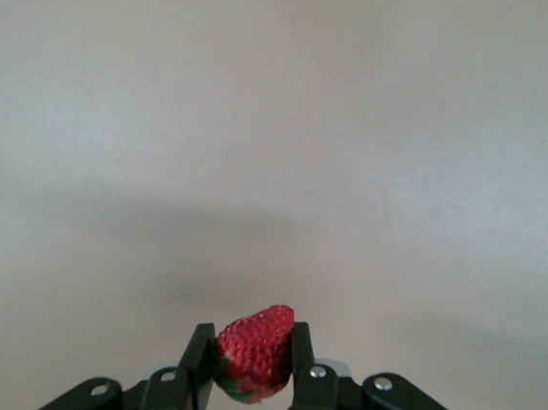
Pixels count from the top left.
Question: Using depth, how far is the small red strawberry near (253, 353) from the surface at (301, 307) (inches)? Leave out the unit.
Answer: 7.6

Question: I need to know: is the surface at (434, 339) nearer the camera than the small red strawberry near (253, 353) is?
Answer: no

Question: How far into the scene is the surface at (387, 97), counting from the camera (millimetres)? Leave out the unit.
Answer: 310

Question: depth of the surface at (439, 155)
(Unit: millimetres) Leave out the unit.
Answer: 304

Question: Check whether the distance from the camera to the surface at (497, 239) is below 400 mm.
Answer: yes

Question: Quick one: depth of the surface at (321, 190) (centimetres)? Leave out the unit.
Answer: 31.8

